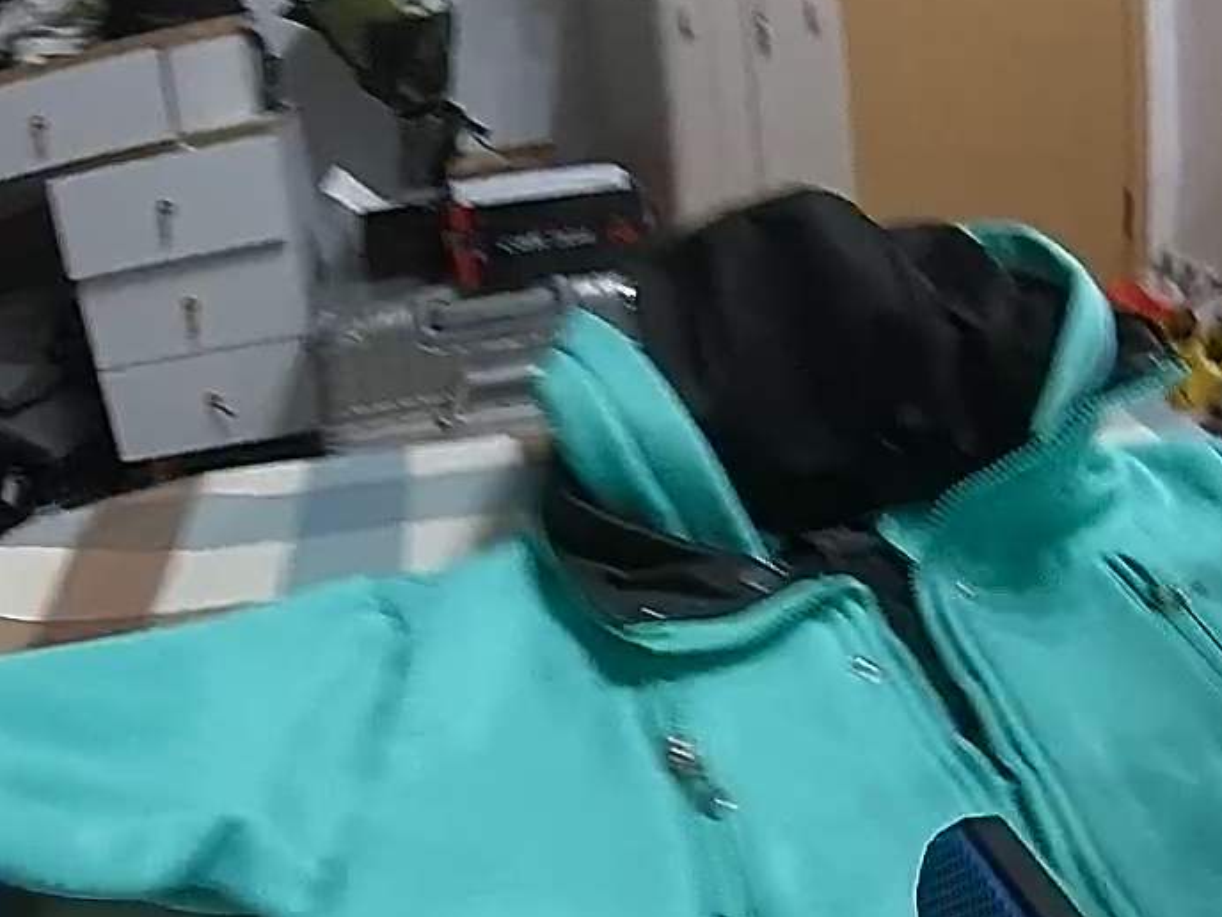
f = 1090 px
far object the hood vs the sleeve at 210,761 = hood
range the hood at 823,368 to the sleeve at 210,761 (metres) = 0.271
